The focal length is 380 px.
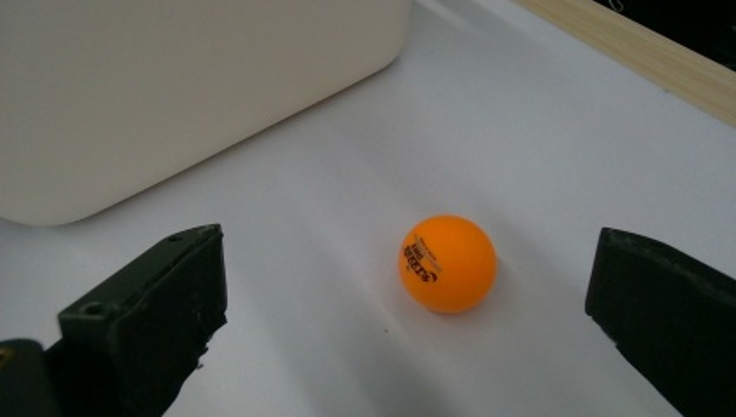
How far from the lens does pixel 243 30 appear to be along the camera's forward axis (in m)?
0.163

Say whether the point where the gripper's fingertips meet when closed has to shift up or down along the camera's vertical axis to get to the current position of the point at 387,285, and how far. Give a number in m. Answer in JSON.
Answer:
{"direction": "down", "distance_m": 0.029}

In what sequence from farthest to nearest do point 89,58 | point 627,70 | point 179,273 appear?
point 627,70, point 89,58, point 179,273

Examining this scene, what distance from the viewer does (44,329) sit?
16.3cm

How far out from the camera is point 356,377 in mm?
153

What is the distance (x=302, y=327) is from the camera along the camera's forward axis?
16.4 centimetres

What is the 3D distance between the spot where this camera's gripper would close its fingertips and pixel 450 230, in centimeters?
4.3

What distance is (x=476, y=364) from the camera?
0.511ft

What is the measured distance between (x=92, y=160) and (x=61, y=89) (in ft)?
0.116

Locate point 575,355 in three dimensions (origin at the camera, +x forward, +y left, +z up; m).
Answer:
(0.157, -0.087, -0.062)

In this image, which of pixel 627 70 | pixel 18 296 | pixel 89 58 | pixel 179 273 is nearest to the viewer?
pixel 179 273

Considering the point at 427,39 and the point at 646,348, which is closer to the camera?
the point at 646,348

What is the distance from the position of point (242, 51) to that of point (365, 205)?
93 millimetres

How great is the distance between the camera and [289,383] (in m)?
0.152

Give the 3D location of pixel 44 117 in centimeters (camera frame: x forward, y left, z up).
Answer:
(14.2, 12.2, 3.4)

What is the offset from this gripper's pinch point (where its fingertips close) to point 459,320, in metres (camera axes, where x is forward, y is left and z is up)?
(0.053, -0.031, -0.043)

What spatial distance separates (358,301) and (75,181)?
0.449 feet

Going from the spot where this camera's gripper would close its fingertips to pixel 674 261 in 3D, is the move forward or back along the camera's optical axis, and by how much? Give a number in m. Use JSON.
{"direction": "back", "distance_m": 0.038}

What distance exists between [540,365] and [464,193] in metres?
0.089

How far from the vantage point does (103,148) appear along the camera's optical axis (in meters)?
0.163

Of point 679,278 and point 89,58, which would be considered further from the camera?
point 89,58

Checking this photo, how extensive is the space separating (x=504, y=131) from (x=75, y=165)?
0.221 m

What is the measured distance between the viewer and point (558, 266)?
0.588 feet

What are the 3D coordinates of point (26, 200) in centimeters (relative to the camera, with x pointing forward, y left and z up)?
(16.2, 14.8, 0.3)

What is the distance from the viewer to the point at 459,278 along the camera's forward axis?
0.142 m

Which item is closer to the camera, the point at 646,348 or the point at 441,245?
the point at 646,348

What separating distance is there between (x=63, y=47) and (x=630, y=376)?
0.811ft
